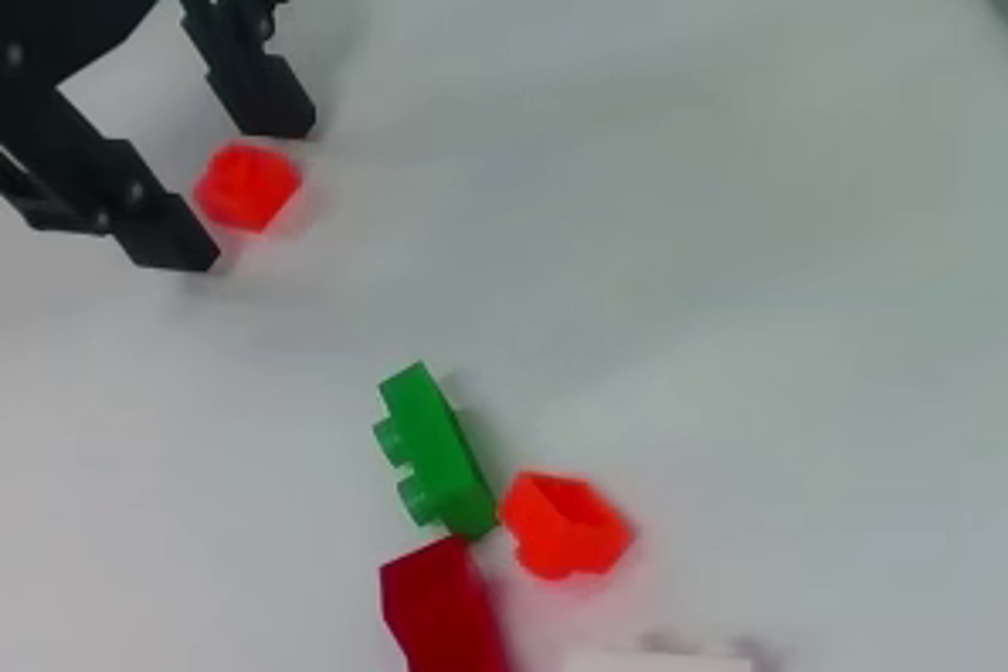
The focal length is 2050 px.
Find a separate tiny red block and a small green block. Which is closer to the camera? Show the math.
Separate tiny red block: pixel (246, 184), depth ≈ 42.4 cm
Small green block: pixel (419, 432), depth ≈ 36.1 cm
Compare the depths: 36.1 < 42.4
Answer: small green block
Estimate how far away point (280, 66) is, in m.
0.436
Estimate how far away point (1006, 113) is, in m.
0.388
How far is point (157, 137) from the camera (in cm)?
46.3
